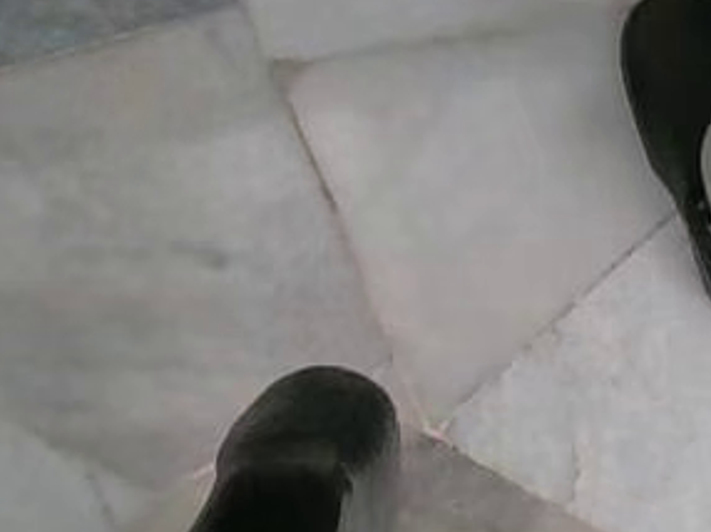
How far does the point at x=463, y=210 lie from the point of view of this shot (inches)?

About 24.1 inches

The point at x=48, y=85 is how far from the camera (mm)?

About 665 millimeters

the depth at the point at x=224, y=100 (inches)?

About 25.2 inches

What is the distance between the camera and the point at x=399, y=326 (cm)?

About 63.9 centimeters

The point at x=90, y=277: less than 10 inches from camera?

No

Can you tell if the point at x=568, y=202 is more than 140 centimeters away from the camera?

No

